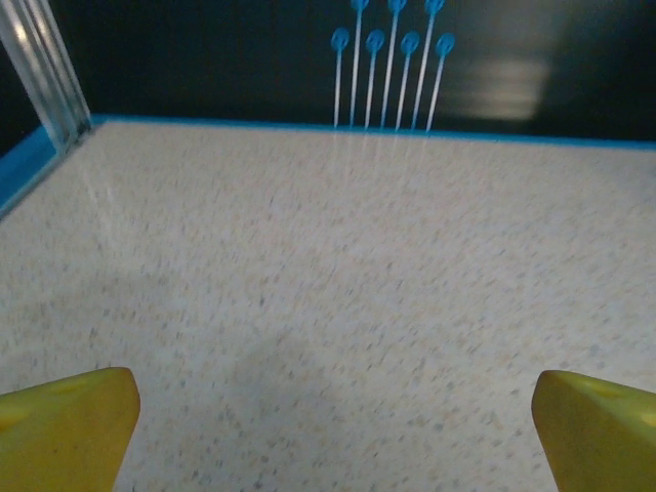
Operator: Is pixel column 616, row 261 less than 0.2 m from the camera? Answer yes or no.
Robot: No
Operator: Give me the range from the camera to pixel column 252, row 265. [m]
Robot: 0.29 m.
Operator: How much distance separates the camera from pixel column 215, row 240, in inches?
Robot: About 12 in.
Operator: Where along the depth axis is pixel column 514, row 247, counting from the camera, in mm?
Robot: Close to 312 mm.
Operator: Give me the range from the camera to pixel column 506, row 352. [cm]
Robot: Around 24 cm.
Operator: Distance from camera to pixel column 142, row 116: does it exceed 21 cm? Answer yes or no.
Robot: Yes
